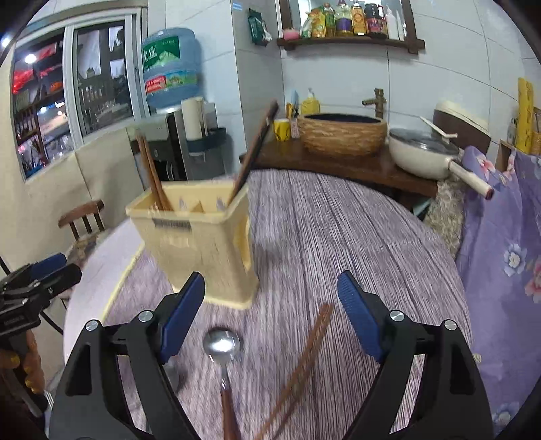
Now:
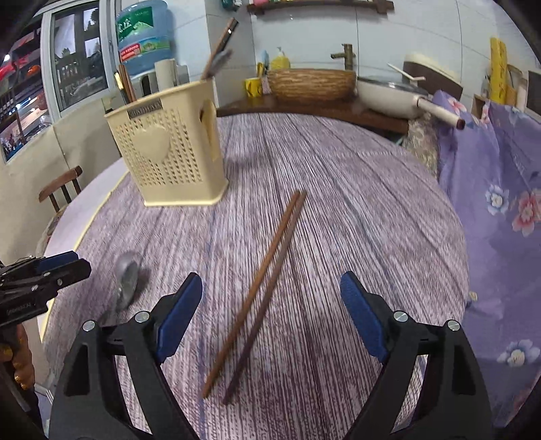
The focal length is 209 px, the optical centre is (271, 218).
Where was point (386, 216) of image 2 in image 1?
hidden
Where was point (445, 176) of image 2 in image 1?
[468, 243]
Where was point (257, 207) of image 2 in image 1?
[286, 319]
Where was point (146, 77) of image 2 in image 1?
[172, 116]
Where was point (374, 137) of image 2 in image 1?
[404, 216]
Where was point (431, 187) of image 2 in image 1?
[451, 286]
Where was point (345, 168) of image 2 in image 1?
[374, 268]
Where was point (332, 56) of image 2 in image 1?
[363, 102]
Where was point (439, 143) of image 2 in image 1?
[466, 208]
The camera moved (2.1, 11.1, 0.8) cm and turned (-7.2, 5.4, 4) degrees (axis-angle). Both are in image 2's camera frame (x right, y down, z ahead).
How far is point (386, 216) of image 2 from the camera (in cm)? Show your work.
Match in image 1: hidden, so can't triangulate
Depth by eye ~ 22.5 cm
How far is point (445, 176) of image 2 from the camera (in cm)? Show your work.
Match in image 1: (468, 243)
Lens distortion: too large to triangulate
Depth by eye ~ 47.7 cm
